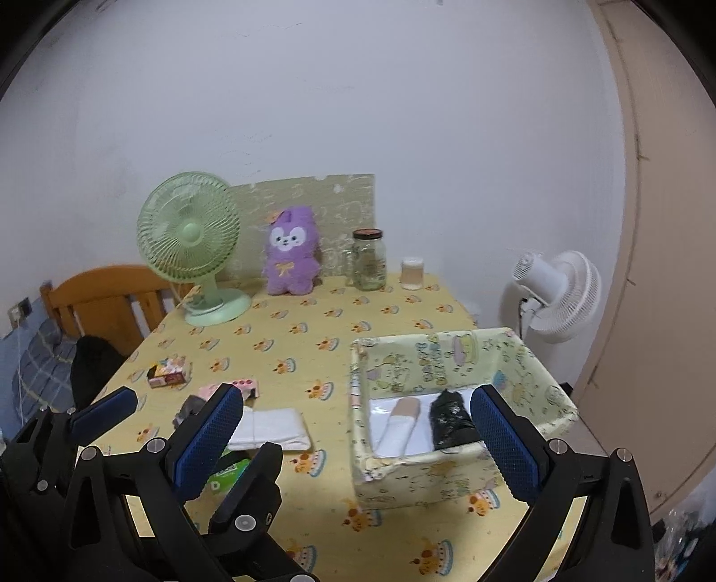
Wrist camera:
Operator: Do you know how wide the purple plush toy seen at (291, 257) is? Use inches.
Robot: ~5.1 inches.
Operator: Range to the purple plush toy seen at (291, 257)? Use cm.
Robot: ~64.5 centimeters.
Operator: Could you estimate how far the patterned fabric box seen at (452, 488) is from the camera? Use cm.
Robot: ~19.4 centimeters.
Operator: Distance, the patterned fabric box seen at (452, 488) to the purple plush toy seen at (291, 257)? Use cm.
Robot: ~58.2 centimeters.
